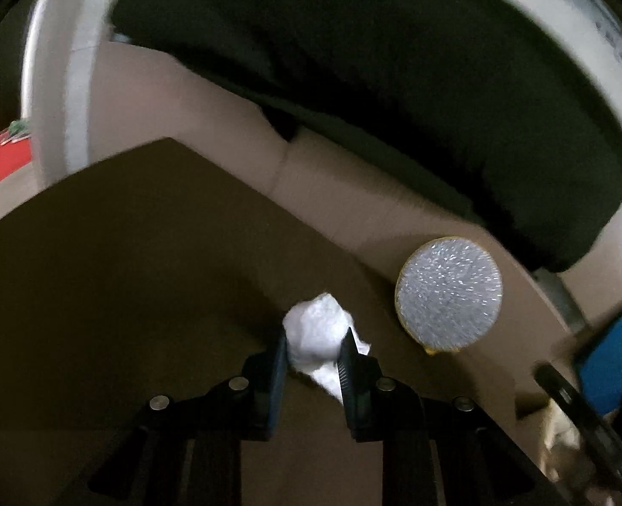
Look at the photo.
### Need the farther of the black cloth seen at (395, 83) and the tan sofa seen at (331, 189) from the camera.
That would be the tan sofa.

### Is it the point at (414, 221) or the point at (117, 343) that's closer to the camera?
The point at (117, 343) is in front.

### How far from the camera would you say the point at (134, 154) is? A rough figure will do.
I'd estimate 229 millimetres.

